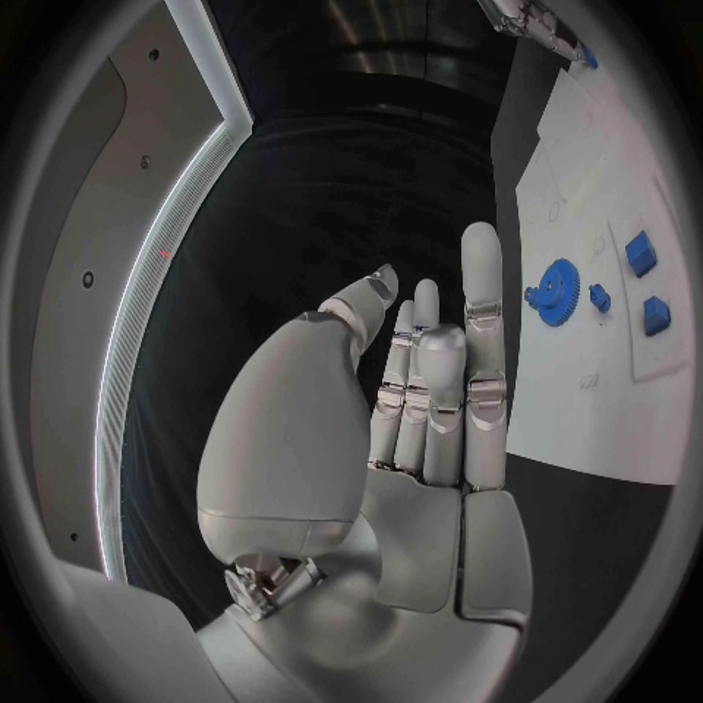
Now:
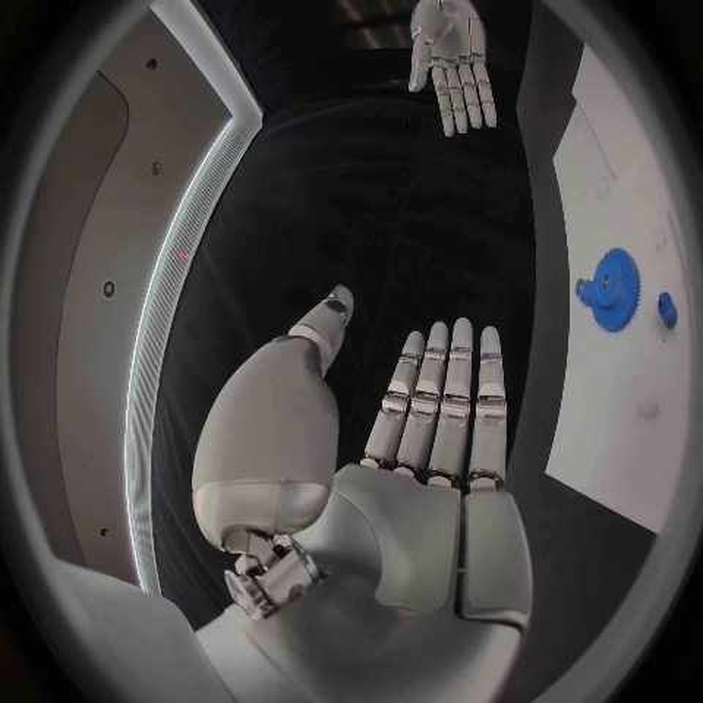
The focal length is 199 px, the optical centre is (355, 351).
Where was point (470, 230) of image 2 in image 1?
[443, 253]
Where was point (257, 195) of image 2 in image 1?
[243, 202]
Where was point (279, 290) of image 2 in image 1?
[261, 297]
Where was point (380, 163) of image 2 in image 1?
[363, 185]
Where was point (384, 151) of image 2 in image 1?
[368, 174]
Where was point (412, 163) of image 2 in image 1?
[393, 187]
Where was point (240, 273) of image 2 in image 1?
[223, 277]
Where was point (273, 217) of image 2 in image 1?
[258, 226]
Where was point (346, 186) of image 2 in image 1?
[330, 204]
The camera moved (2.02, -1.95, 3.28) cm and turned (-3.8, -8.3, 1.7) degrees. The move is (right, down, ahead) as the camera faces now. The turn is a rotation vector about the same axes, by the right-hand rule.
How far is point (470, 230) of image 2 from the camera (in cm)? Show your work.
Same point in image 1: (443, 253)
Lens distortion: too large to triangulate
Estimated depth ≈ 50.3 cm
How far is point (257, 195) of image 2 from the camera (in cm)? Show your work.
Same point in image 1: (243, 202)
Lens distortion: too large to triangulate
Estimated depth ≈ 76.1 cm
